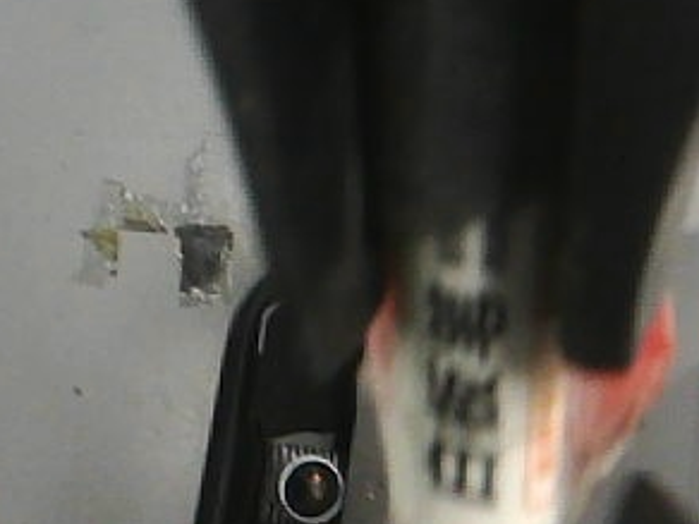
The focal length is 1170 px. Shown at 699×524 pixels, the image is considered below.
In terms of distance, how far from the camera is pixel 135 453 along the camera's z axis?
106.8cm

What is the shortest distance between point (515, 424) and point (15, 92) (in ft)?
3.511

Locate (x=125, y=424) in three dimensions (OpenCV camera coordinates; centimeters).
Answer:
(-20.6, 15.0, 107.1)

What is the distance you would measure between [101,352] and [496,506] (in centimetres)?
100.6

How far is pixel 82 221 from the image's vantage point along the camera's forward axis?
109.6cm

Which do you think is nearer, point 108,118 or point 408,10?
point 408,10

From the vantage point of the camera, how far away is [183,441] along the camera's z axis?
1.081 meters

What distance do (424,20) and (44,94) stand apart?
108.0cm

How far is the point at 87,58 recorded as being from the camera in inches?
44.39

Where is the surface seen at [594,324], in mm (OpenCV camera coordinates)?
(19, 5, 90)

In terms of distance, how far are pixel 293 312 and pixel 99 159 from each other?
104.6 cm

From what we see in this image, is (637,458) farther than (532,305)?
Yes

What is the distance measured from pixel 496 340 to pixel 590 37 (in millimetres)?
27

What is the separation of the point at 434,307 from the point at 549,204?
0.013 metres

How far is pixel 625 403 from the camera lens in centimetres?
11.9

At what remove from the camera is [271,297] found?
3.391 feet

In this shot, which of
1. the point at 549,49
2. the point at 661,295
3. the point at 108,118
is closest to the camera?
the point at 549,49

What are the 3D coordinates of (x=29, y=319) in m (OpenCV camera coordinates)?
(-0.292, 0.053, 1.067)

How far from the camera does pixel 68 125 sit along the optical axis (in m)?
1.110

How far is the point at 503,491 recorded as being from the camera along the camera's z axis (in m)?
0.102

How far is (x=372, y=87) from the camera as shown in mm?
85

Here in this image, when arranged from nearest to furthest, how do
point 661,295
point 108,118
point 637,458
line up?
point 661,295
point 637,458
point 108,118
